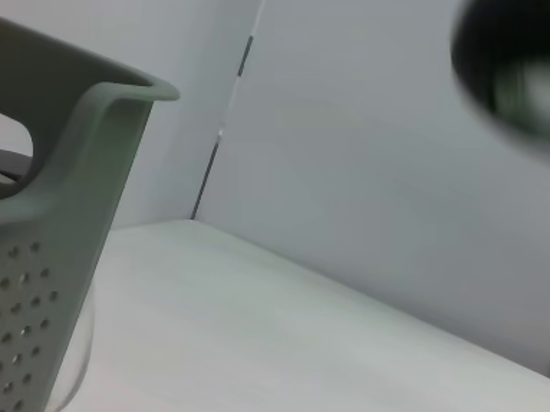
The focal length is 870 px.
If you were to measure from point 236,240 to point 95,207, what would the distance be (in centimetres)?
61.6

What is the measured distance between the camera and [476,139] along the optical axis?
824 millimetres

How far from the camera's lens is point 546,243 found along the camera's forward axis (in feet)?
2.661

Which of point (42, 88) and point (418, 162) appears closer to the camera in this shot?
point (42, 88)

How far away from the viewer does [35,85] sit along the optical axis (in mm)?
341

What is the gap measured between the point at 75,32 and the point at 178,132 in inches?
8.21

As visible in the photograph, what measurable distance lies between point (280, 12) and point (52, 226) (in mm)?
653

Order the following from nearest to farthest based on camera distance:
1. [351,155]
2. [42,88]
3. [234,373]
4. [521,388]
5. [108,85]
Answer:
[108,85] → [42,88] → [234,373] → [521,388] → [351,155]

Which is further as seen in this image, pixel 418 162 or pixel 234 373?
pixel 418 162

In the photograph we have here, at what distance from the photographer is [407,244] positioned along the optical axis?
85.3 centimetres

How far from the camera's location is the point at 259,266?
2.736 feet

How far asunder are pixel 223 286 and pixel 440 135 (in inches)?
10.30

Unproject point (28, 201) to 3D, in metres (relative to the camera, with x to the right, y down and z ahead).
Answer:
(-0.068, -0.001, 0.240)

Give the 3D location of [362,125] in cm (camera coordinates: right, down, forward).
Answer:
(8.6, -7.9, 85.9)

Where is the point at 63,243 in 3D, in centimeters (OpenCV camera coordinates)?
(-6.6, 1.2, 27.3)

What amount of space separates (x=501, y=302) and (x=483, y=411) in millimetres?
195

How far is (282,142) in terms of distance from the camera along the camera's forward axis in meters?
0.888

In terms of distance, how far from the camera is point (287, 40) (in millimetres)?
878

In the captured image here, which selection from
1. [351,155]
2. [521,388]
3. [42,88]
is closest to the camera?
[42,88]

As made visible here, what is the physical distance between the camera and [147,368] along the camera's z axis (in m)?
0.535

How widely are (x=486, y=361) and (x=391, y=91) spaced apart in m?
0.267

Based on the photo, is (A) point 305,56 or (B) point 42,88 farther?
(A) point 305,56

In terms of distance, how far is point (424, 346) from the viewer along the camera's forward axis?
29.71 inches
